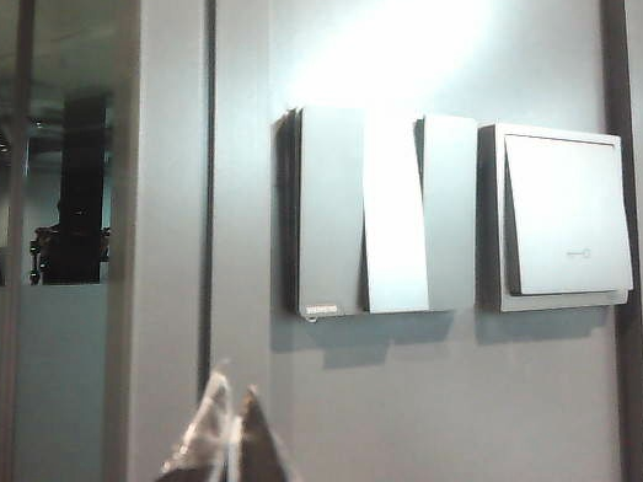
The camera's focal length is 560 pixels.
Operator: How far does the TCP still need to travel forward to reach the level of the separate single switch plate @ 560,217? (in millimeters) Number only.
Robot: 170
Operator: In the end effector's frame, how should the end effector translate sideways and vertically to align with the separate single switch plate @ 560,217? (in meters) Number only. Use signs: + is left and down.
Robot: [-0.141, 0.066]
